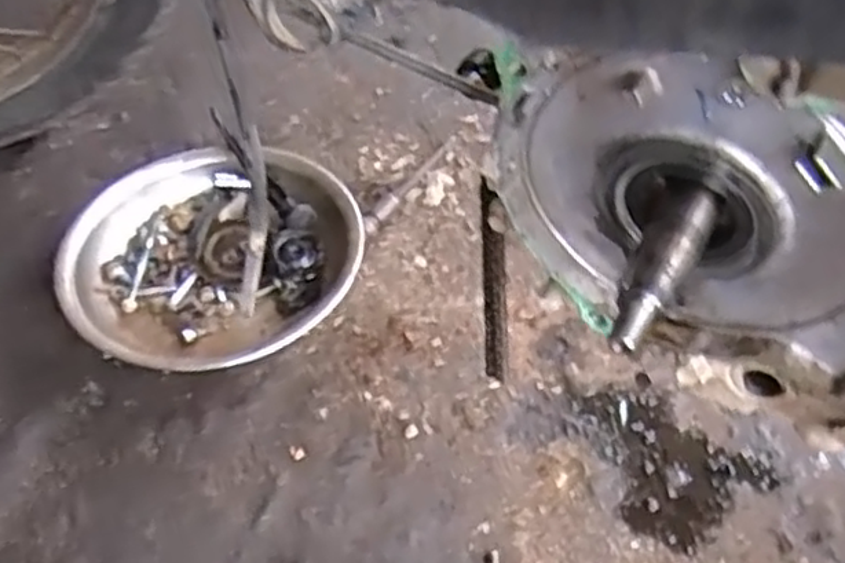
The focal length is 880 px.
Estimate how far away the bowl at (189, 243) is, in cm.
64.5
